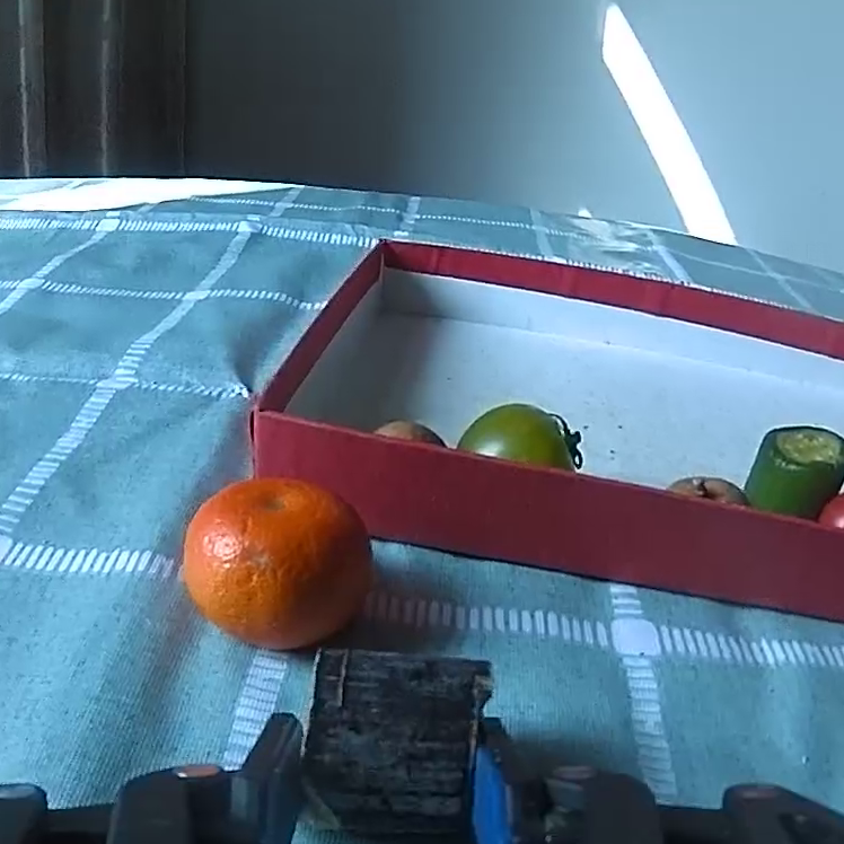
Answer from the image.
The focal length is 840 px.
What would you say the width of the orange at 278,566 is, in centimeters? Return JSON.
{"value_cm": 4.4}
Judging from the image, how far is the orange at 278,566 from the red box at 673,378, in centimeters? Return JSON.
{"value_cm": 23.2}
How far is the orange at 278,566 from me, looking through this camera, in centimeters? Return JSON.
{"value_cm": 18.3}
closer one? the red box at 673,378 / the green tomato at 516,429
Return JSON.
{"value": "green tomato"}
